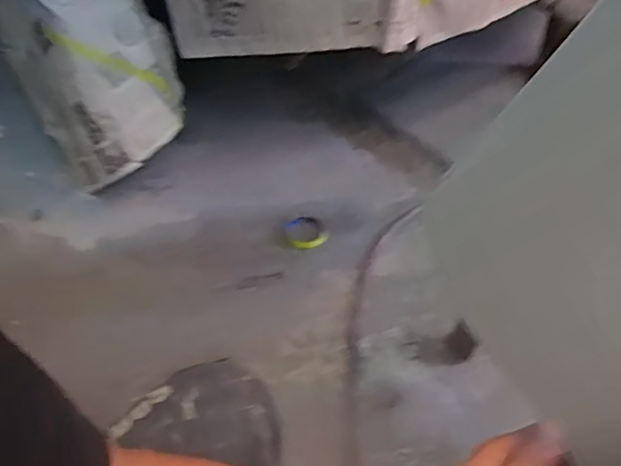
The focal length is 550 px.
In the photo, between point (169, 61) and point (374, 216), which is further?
point (374, 216)

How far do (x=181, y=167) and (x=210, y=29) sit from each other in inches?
15.43

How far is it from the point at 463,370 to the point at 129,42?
0.811 meters

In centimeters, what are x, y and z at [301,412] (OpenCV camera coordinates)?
(-1.4, 28.1, 86.0)

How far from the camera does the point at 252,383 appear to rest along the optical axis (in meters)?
0.498

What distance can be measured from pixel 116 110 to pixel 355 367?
0.637 m

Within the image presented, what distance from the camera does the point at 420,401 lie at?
848 millimetres

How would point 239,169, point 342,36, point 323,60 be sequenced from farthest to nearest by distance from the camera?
point 239,169
point 323,60
point 342,36

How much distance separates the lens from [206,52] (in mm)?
1041

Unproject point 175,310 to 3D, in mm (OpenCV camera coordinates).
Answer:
(-253, 145, 1024)

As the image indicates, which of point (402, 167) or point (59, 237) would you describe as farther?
point (402, 167)

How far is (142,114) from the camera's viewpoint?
40.78 inches

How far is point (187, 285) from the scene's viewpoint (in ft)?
3.421

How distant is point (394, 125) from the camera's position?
1.477 m

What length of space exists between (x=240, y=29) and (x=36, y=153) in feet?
2.152

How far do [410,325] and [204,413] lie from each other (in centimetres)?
57.1

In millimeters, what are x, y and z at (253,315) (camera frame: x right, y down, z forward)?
(-105, 152, 1012)

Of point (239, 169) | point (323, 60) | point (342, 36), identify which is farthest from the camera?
point (239, 169)

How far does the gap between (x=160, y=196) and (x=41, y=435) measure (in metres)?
1.027

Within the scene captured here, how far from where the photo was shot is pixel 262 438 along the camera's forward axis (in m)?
0.454

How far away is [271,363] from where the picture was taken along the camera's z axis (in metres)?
0.927

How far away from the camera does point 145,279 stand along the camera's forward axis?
3.451 ft

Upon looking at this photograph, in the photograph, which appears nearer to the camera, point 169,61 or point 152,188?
point 169,61
